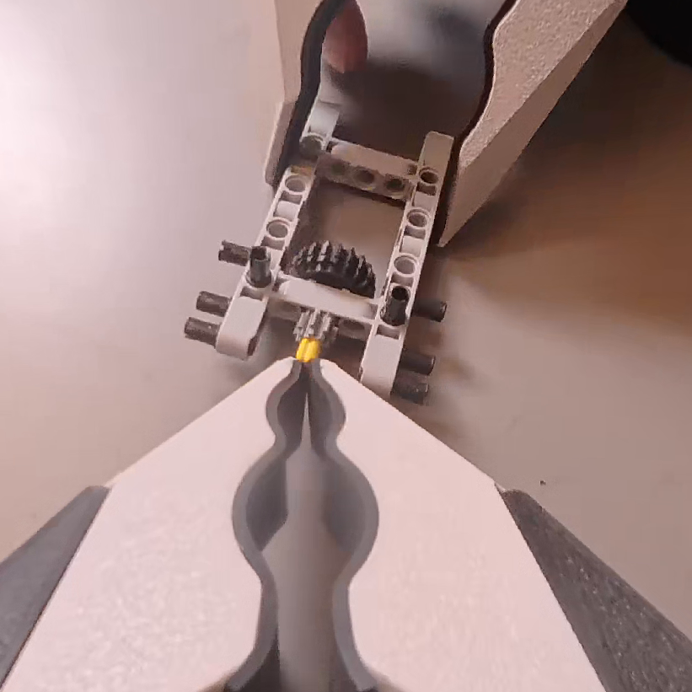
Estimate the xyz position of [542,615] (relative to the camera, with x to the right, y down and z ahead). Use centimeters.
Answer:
(2.2, 3.1, 7.5)

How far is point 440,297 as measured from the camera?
7.22 inches

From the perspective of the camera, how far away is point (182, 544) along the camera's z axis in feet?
0.272

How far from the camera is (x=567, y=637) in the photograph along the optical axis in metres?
0.073

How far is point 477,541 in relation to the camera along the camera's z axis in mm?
86

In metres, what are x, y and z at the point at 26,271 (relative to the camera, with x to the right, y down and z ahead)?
(-0.081, -0.018, 0.171)

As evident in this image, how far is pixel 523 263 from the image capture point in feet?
0.629

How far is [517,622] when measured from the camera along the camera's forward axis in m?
0.075

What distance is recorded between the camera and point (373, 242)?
7.41 inches

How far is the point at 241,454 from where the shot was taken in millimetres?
101

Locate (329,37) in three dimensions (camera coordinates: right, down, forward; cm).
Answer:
(-0.6, -8.5, 20.4)

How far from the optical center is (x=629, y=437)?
17.1cm
